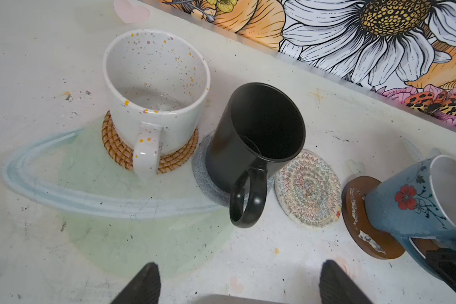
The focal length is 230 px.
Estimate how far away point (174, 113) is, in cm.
18.9
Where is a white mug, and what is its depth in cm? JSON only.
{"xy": [156, 73], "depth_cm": 26.0}
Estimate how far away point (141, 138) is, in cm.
17.8
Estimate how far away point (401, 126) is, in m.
0.474
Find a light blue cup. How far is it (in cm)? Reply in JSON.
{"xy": [431, 201], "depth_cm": 23.6}
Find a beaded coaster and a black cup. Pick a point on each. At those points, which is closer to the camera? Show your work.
Beaded coaster: at (306, 180), depth ≈ 32.5 cm
Black cup: at (242, 144), depth ≈ 19.8 cm
Comparison: 19.8 < 32.5
Closer: black cup
